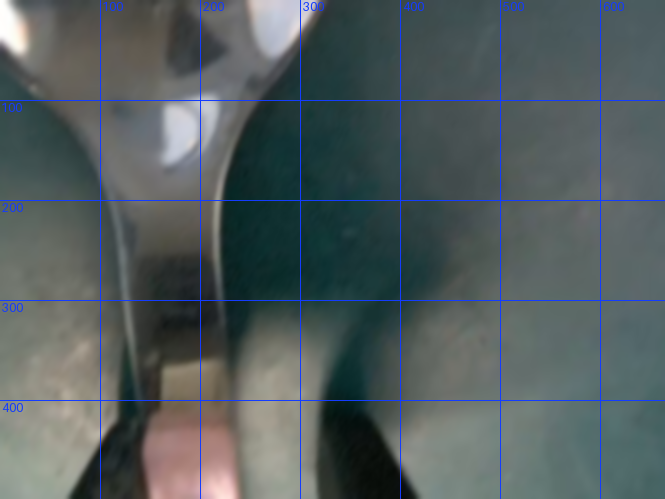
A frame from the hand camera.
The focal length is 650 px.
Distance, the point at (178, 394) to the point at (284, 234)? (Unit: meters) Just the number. 0.023
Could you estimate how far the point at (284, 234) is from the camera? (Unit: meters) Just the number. 0.086
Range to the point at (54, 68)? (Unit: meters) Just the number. 0.064
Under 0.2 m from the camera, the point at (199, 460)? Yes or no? Yes
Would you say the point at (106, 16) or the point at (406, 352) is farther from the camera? point at (406, 352)
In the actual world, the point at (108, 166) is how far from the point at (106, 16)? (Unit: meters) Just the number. 0.017
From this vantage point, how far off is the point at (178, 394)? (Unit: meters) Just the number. 0.086
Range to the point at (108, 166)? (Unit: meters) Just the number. 0.071
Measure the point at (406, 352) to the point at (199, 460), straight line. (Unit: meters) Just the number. 0.031
